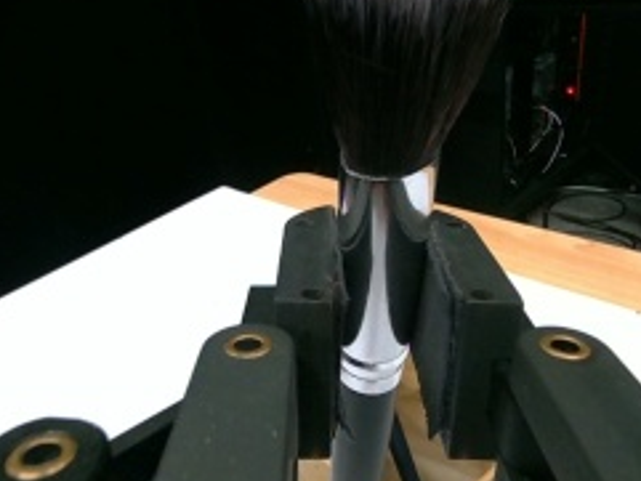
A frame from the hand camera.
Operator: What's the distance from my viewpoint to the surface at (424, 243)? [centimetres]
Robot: 9.1 centimetres.
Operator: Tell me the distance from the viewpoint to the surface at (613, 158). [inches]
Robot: 67.5 inches.
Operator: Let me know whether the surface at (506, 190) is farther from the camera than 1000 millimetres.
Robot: Yes.
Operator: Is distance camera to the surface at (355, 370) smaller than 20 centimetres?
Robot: Yes.
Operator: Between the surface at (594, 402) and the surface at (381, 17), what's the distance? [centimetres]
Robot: 4.9 centimetres.
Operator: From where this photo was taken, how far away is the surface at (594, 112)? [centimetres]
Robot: 176.1 centimetres.
